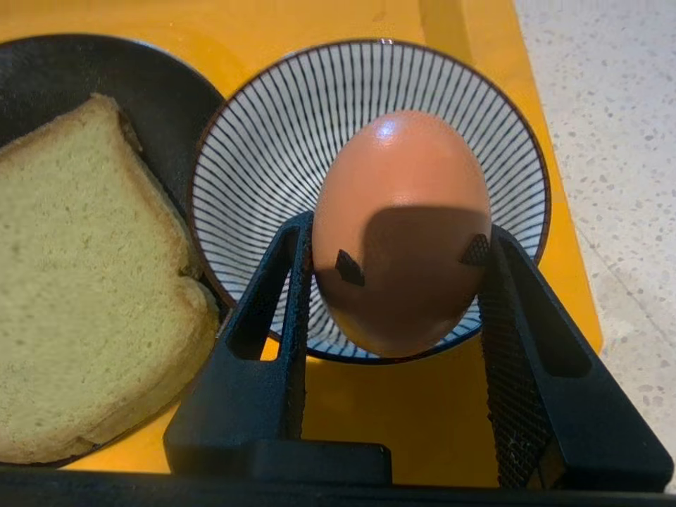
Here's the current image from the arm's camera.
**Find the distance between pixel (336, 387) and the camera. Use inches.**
Approximately 7 in

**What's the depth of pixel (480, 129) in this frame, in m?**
Approximately 0.17 m

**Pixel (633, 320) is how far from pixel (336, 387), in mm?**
Approximately 130 mm

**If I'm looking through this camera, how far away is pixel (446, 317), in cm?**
Approximately 11 cm

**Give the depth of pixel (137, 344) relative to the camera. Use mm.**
Approximately 166 mm

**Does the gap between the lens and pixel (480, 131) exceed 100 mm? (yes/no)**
Yes

